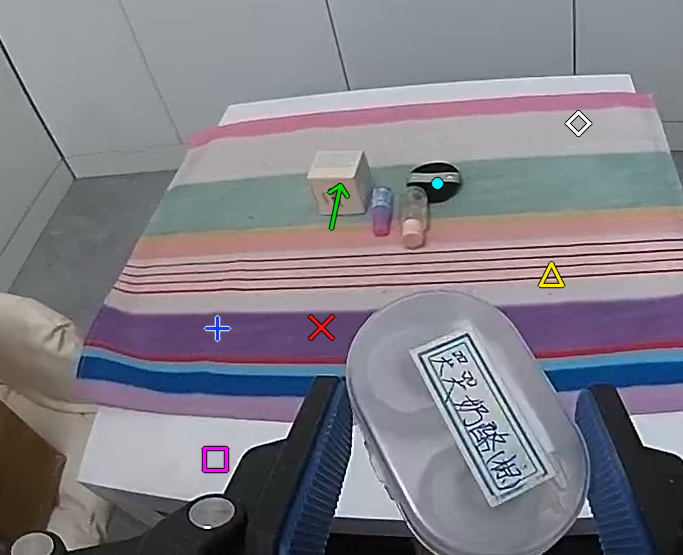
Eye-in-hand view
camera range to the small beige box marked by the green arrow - 60 cm
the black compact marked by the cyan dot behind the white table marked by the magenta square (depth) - 12 cm
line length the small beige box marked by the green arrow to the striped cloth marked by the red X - 14 cm
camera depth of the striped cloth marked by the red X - 55 cm
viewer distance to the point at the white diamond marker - 64 cm
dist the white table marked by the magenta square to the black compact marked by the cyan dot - 34 cm
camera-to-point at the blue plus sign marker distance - 58 cm
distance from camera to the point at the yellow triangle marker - 52 cm
